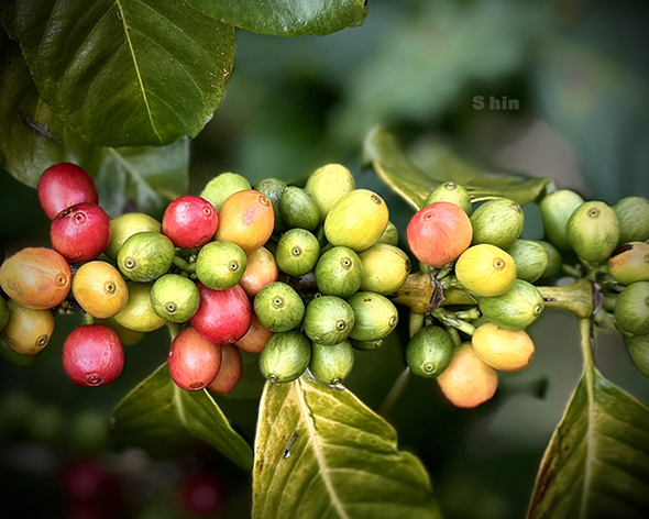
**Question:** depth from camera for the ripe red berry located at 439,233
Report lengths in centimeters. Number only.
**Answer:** 18.7

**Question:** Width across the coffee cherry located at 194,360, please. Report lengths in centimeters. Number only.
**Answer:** 1.1

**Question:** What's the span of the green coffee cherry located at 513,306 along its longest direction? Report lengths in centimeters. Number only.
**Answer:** 1.3

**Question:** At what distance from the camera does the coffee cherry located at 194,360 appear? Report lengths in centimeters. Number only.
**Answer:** 18.9

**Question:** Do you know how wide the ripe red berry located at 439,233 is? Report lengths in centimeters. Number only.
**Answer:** 1.4

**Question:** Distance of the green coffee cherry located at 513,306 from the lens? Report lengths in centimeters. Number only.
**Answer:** 19.0

